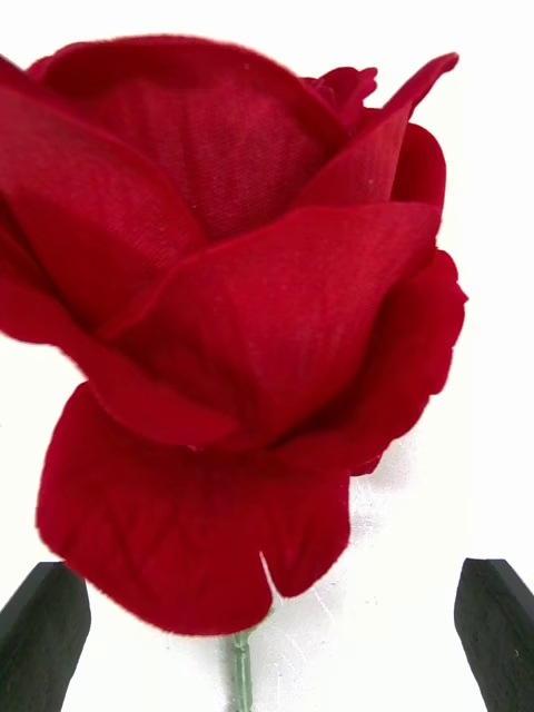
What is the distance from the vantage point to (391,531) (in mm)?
122

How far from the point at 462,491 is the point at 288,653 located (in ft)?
0.242

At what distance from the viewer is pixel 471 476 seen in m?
0.117

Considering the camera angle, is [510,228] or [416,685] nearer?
[510,228]

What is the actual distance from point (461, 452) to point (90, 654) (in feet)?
0.421

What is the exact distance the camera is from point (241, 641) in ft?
0.438

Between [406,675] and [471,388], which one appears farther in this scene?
[406,675]

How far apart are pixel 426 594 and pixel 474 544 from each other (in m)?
0.021

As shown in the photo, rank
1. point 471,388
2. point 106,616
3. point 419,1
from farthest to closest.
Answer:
1. point 106,616
2. point 471,388
3. point 419,1

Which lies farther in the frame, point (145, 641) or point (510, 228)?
point (145, 641)

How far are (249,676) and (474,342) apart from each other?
0.403ft

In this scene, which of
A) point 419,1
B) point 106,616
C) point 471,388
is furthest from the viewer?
point 106,616

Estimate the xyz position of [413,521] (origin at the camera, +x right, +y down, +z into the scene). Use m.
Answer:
(0.042, 0.046, 0.121)

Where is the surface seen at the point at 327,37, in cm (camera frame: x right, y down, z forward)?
(1.4, -6.7, 9.1)

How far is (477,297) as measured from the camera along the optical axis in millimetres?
105

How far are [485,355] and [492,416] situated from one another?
17 mm

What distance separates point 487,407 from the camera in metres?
0.112

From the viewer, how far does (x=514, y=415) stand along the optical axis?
0.112 m

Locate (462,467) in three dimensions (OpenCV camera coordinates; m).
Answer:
(0.054, 0.030, 0.116)

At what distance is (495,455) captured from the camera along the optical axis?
0.115m

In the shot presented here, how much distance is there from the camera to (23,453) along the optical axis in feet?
0.386

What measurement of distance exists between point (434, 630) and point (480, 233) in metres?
0.115

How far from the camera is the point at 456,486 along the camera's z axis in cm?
11.8
